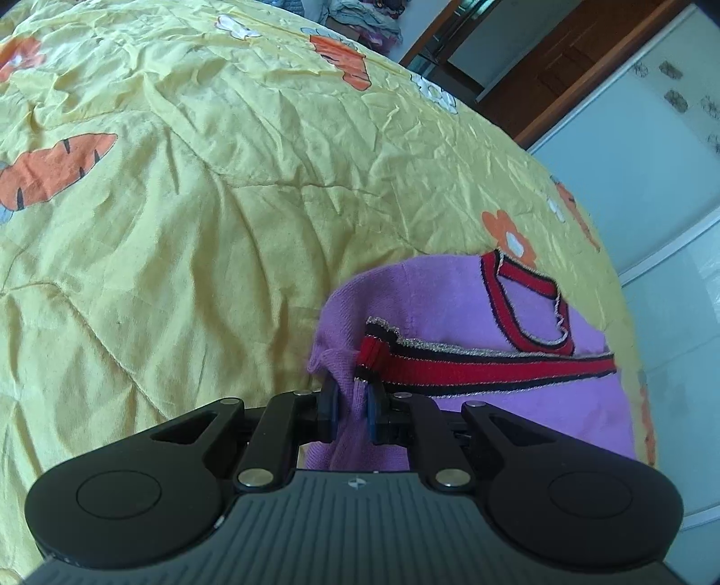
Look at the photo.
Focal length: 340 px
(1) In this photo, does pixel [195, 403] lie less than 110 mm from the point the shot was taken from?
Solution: Nope.
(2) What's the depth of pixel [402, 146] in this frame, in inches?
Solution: 12.8 in.
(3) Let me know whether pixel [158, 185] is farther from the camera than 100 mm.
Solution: Yep.
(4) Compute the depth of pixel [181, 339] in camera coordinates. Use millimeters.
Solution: 139 mm.
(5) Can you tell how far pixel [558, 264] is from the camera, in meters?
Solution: 0.407 m.
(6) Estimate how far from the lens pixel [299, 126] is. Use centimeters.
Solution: 25.0 cm.
